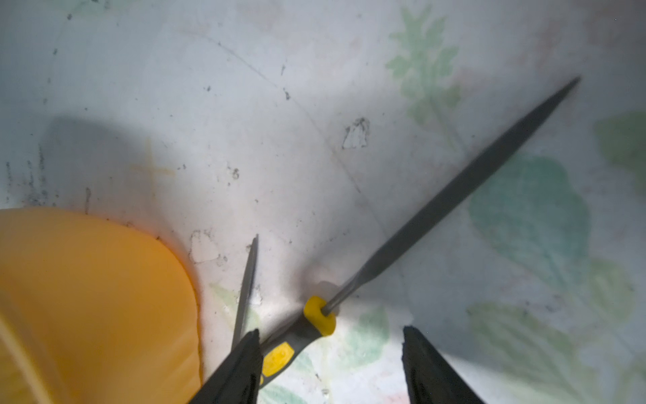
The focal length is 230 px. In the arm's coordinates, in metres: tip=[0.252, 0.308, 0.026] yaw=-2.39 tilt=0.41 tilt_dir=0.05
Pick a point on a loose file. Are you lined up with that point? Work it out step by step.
Loose file: pixel (454, 188)
Where the gripper would land: (333, 317)
Gap right in the picture ≈ 0.045 m
Gap up in the picture ≈ 0.057 m
Picture right, in the arm's axes = (cos(yaw), sin(yaw)) = (cos(-2.39), sin(-2.39)) = (-0.731, -0.683)
Picture up, in the arm's axes = (-sin(yaw), cos(yaw)) = (0.683, -0.731)
Move = gap right × picture right + gap up × picture up = 0.045 × (-0.731, -0.683) + 0.057 × (0.683, -0.731) = (0.006, -0.072) m
Target = tip + move = (0.252, 0.308) + (0.006, -0.072) = (0.258, 0.236) m
Distance to move = √(0.006² + (-0.072)²) = 0.072 m
Lined up (within 0.02 m)? 0.072 ≥ 0.02, so no
